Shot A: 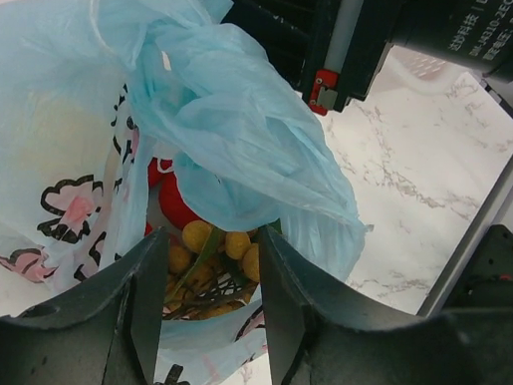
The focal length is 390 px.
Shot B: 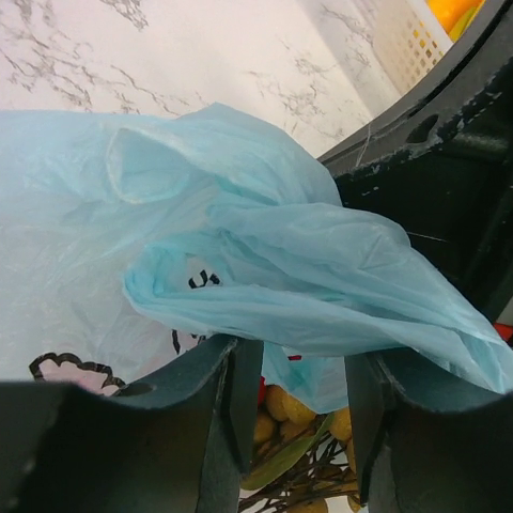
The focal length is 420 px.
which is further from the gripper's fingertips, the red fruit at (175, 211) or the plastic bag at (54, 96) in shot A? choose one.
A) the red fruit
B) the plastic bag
A
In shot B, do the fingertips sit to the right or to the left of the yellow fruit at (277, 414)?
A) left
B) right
B
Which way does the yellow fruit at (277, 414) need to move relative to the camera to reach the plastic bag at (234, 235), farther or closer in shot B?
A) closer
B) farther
A
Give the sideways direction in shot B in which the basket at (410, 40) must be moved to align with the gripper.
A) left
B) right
A
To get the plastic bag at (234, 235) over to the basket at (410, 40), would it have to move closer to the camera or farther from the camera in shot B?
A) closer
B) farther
B
